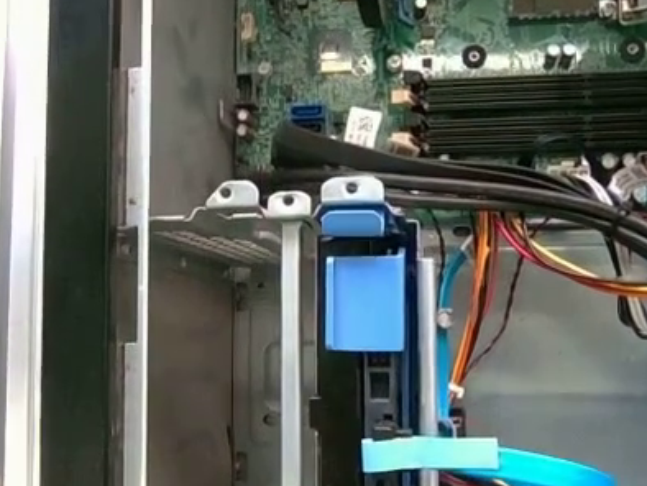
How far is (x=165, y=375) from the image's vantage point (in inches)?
9.82

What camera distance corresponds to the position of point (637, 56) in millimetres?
312

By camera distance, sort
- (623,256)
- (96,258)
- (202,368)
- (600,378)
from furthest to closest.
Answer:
(600,378) → (202,368) → (623,256) → (96,258)

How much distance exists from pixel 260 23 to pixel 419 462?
25.4cm

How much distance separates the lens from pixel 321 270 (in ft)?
0.610

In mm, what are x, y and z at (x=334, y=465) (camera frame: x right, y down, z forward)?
(3, 62, 178)

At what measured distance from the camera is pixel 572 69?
31.6cm

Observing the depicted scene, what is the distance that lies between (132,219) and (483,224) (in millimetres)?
139

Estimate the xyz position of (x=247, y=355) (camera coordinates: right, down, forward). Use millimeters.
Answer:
(-40, 59, 339)

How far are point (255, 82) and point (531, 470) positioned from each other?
238mm

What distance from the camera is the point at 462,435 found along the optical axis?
29.1 centimetres

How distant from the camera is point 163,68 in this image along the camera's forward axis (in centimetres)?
26.0

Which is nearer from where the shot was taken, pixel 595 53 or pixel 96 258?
pixel 96 258

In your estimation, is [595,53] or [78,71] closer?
[78,71]

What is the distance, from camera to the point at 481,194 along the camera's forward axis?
0.250 m

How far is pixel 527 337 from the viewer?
321 mm

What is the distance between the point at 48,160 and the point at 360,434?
0.374ft

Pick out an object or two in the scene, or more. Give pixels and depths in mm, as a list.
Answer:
- disk (363,306): 179 mm
